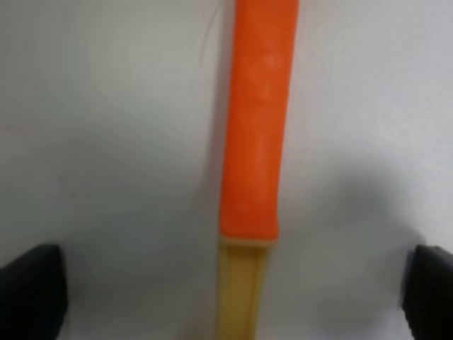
<question>Fingertips to the orange-red handle at (265,30): how far? Give it in centimetres. Just the number.</question>
<answer>6.7</answer>
